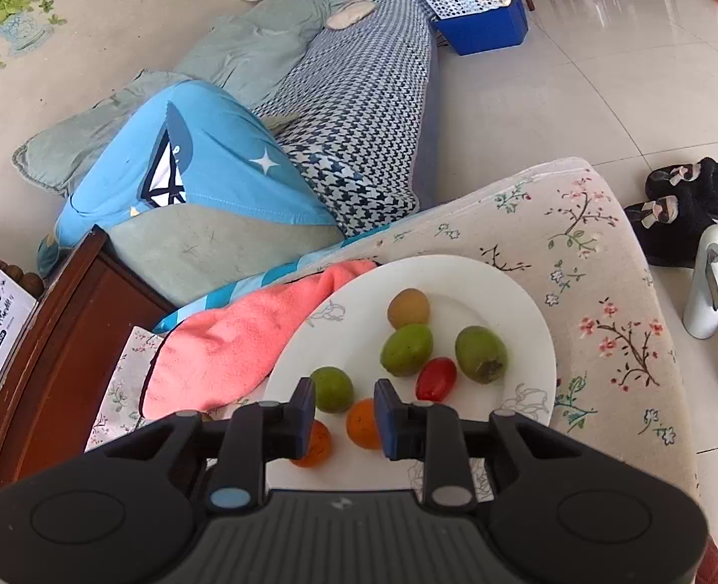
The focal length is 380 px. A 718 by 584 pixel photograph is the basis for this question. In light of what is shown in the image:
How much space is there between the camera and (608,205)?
0.236m

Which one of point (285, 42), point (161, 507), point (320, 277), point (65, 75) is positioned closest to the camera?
point (161, 507)

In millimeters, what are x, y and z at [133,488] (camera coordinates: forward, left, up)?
(51, 39, -35)

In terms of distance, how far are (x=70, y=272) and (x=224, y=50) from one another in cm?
96.1

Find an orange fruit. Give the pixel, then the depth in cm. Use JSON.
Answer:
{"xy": [364, 424], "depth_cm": 20.3}

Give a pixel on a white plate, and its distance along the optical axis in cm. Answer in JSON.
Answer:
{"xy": [522, 308], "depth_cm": 20.9}

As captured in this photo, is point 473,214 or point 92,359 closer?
point 473,214

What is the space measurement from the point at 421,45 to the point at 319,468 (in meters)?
1.277

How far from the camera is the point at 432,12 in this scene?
1.265 meters

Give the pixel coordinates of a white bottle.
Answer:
(712, 283)

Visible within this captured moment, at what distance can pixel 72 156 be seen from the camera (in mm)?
594

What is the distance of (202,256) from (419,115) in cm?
63.7

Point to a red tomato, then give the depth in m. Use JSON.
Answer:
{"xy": [437, 379], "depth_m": 0.205}

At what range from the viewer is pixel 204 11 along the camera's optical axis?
117.5 cm

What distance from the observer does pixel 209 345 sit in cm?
34.6

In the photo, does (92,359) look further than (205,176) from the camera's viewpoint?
Yes

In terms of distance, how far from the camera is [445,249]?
0.296 metres

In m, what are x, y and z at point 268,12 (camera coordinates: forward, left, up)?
(1.249, 0.370, 1.200)

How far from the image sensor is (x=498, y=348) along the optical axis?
0.630ft

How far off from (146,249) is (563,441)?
52.7cm

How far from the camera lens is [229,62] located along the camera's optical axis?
961 millimetres
